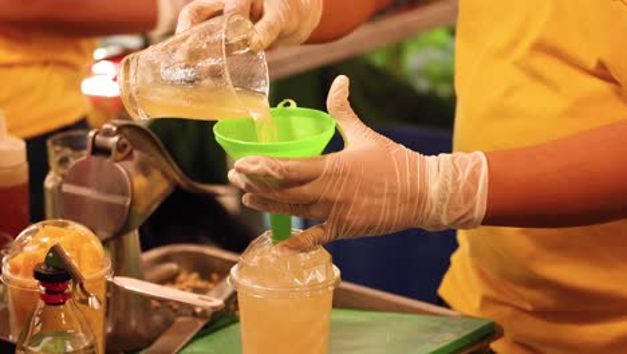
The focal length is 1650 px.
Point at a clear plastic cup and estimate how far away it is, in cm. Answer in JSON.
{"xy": [197, 74], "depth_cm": 144.0}
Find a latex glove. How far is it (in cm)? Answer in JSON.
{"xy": [366, 184], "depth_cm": 142.7}
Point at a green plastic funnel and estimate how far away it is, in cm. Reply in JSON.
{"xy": [288, 145], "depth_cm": 138.0}
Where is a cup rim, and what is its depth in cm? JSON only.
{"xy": [283, 290], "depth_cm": 142.3}
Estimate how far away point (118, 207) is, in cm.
165.2
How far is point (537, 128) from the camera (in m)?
1.65
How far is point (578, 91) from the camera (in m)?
1.61
